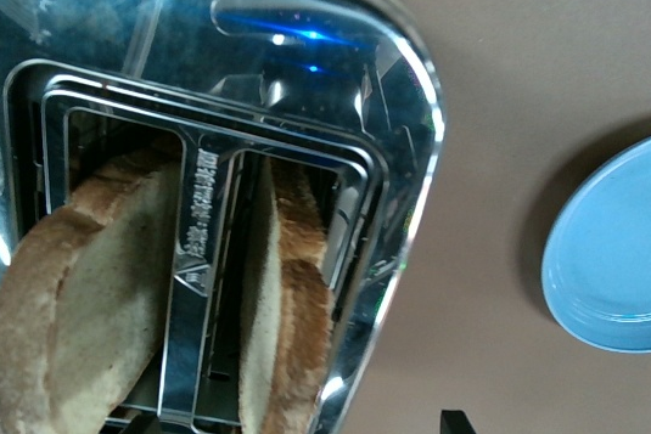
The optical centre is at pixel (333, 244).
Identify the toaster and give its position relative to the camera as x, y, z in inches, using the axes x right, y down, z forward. (-1.0, -2.1, 5.2)
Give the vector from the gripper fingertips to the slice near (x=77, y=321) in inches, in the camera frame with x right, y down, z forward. (-2.9, -1.5, -0.5)
